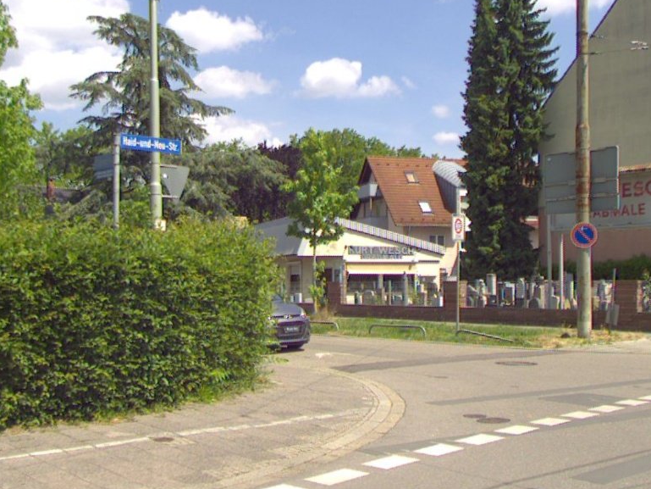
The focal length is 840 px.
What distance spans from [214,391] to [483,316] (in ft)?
63.6

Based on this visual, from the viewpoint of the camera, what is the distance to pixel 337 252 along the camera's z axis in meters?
37.2

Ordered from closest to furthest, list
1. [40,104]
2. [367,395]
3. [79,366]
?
[79,366]
[367,395]
[40,104]

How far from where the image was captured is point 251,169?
7471 cm

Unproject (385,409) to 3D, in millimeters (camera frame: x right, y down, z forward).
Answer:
(673, 1821, 9684)

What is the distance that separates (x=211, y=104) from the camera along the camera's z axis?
259 ft

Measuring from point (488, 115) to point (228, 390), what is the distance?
118 feet

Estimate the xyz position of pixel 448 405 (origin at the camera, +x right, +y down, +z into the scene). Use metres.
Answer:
(1.41, 1.82, 9.97)

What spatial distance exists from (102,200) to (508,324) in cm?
4944

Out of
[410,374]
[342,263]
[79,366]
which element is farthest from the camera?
[342,263]

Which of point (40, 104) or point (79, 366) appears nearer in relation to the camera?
point (79, 366)

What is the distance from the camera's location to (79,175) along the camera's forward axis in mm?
77753

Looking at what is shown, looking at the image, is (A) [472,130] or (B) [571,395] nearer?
(B) [571,395]

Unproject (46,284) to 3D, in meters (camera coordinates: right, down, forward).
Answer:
(-2.77, 0.38, 8.09)

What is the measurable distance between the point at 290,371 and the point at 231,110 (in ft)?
223

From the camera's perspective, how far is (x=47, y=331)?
7963 mm

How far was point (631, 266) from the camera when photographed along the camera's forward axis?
3992 cm

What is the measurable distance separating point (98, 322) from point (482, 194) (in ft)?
121

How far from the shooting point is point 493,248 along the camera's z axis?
43781 millimetres

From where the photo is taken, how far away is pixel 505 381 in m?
12.6

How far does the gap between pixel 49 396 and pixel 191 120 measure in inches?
2665

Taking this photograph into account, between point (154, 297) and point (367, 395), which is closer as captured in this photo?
point (154, 297)

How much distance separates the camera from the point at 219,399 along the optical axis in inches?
388
